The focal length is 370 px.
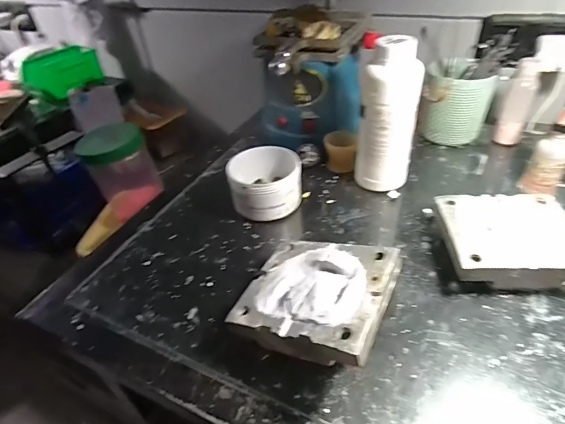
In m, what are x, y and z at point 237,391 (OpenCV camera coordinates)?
(-0.039, 0.155, 0.322)

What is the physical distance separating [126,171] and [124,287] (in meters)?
0.499

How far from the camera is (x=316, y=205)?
1.654ft

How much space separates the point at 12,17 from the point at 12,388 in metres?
1.040

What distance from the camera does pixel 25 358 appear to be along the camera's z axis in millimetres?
1009

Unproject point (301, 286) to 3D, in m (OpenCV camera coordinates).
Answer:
(0.017, 0.065, 0.328)

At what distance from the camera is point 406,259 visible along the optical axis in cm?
41.8

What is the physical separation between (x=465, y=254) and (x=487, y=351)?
8.9cm

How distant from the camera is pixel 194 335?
14.38 inches

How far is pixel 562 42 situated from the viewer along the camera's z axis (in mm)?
552

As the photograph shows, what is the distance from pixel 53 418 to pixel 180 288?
1.069 metres

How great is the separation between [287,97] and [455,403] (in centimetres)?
44.3

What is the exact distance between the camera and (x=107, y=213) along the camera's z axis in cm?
64.8

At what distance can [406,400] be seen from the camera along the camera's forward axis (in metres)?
0.304

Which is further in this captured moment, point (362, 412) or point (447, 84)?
point (447, 84)

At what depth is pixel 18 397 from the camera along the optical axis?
108.2cm

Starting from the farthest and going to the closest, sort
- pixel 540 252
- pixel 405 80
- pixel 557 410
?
1. pixel 405 80
2. pixel 540 252
3. pixel 557 410

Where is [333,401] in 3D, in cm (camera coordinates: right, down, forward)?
(4.2, 15.7, 30.7)

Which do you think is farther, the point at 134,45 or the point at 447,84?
the point at 134,45

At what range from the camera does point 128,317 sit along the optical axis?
387mm

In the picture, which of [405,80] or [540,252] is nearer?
[540,252]

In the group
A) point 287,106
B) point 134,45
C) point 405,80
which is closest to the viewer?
point 405,80

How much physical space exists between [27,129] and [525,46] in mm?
1000
